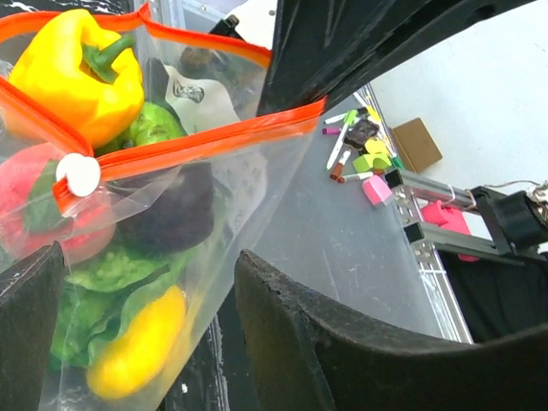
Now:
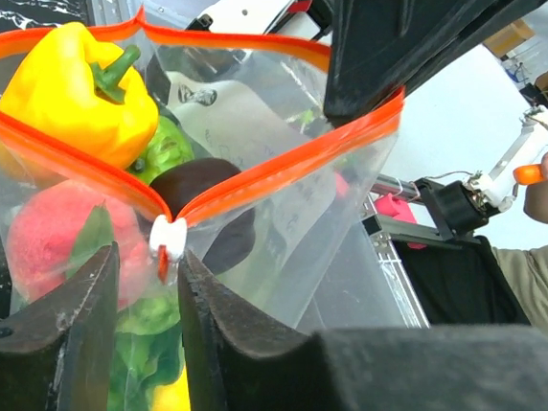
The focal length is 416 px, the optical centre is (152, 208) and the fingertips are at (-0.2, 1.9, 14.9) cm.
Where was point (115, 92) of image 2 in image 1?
[106, 73]
